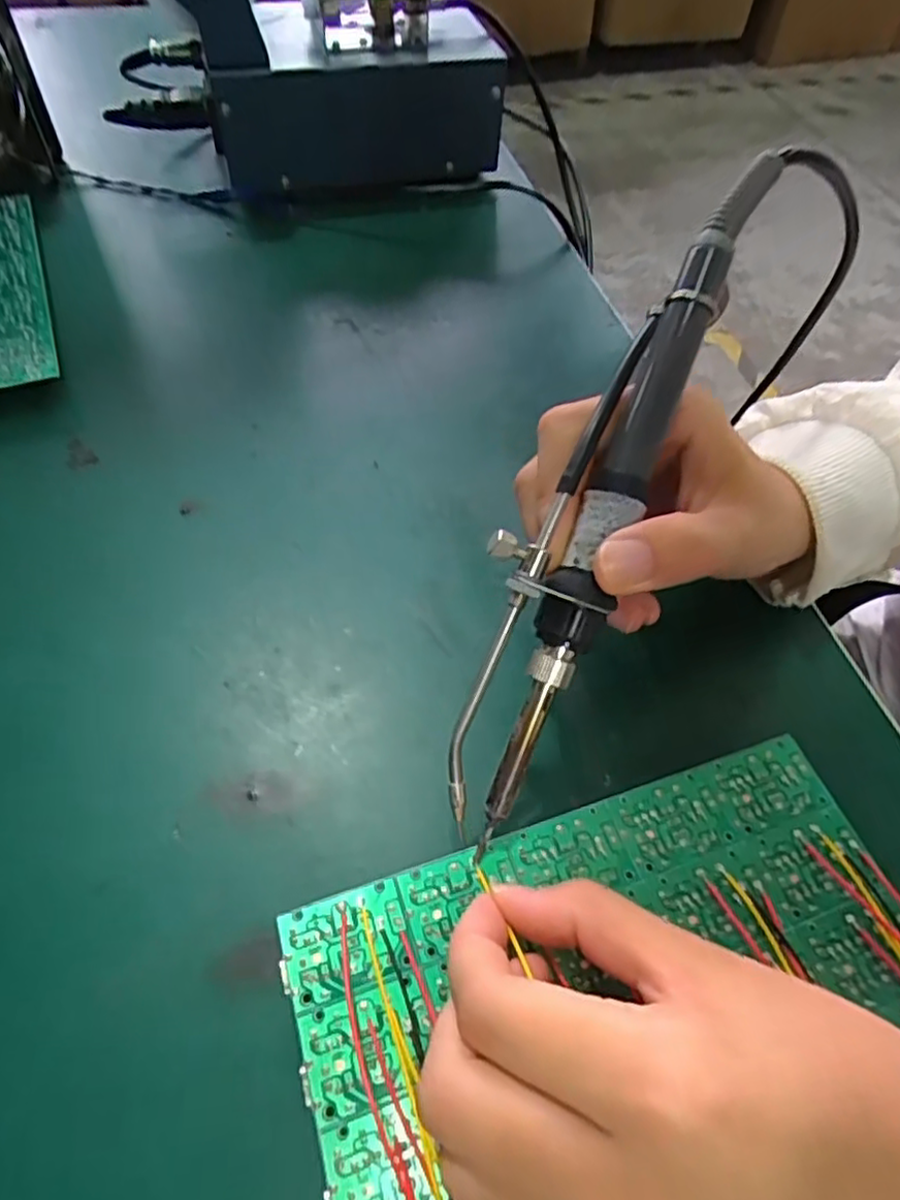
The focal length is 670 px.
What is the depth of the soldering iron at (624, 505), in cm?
19.7
